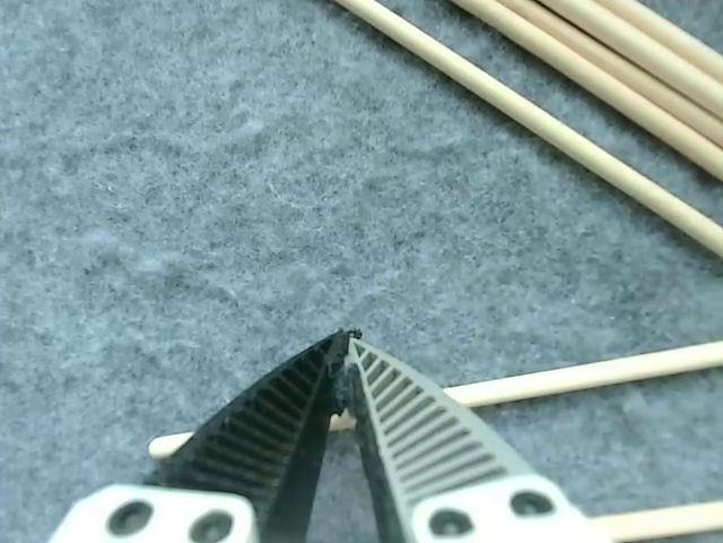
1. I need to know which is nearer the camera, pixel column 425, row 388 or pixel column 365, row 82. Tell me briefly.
Pixel column 425, row 388 is in front.
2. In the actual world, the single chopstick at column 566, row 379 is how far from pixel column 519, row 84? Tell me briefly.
Roughly 7.7 cm.
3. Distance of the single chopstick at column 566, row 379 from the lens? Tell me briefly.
The depth is 12.3 cm.
